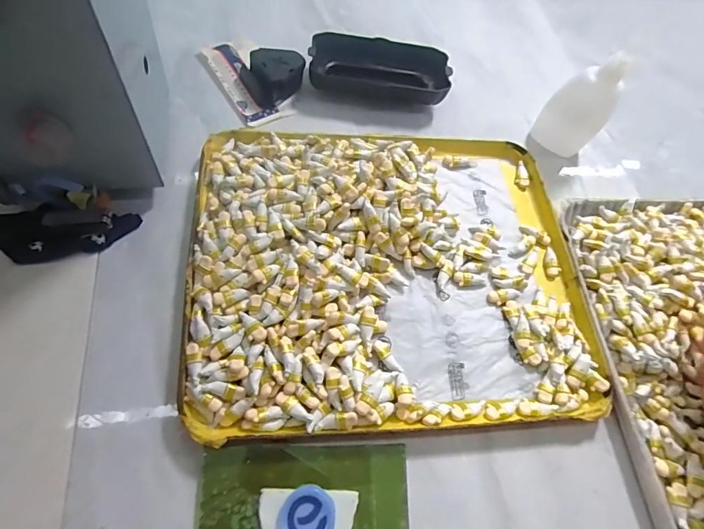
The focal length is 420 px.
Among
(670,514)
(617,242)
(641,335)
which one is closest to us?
(670,514)

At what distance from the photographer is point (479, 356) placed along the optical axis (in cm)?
25.9

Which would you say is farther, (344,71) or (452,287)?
(344,71)

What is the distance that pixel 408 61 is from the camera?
13.41 inches

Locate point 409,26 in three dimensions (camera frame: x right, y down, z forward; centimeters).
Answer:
(5.3, -22.3, 38.7)

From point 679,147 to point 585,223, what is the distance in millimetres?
161

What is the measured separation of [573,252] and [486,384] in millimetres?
113

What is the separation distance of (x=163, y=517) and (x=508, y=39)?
0.467 meters

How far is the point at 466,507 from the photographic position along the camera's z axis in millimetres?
227

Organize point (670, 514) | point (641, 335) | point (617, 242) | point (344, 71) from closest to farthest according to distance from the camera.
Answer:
point (670, 514) → point (641, 335) → point (617, 242) → point (344, 71)

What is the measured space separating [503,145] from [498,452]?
219mm

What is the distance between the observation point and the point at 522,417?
9.59 inches

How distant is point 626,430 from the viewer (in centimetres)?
24.8

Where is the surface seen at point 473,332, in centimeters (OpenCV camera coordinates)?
(7.5, 4.2, 26.6)

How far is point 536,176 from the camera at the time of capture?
1.045 feet

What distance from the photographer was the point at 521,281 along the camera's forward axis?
279 millimetres

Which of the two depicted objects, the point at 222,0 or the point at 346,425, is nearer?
the point at 346,425

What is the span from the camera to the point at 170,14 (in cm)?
33.1

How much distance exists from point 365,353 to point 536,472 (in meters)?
0.113

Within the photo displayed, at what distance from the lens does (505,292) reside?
0.907ft

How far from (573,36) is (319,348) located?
16.18 inches

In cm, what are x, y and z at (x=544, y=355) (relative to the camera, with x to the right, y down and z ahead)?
(11.6, 5.5, 26.1)
